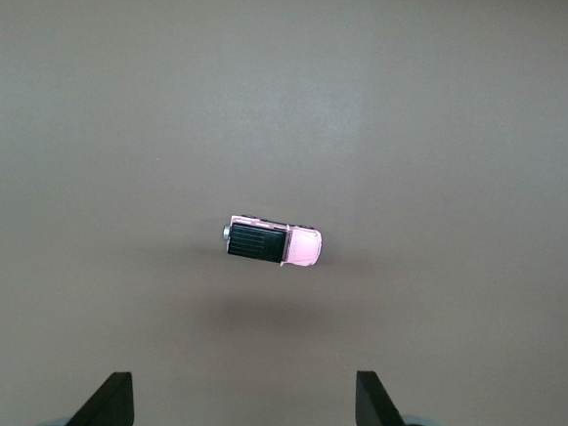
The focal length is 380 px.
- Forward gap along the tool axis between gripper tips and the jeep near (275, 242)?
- 30.4 cm
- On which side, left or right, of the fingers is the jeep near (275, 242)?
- right
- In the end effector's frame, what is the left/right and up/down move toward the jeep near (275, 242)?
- right: 1.7 cm, then up: 2.7 cm
